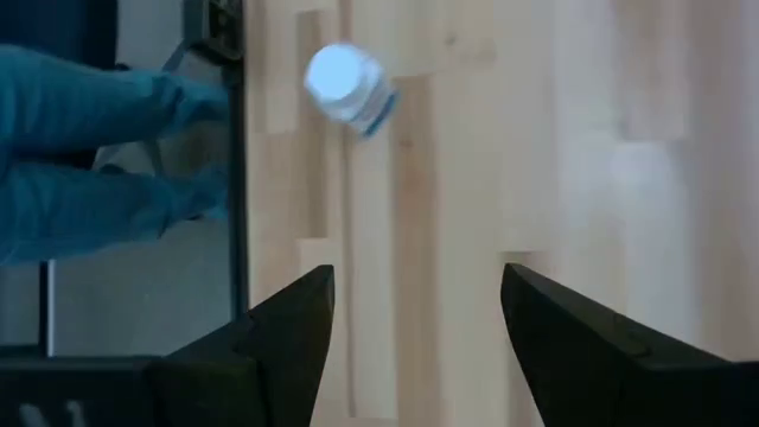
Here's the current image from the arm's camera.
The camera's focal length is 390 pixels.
Q: 0.08 m: is the white-capped bottle wider than that?
A: nope
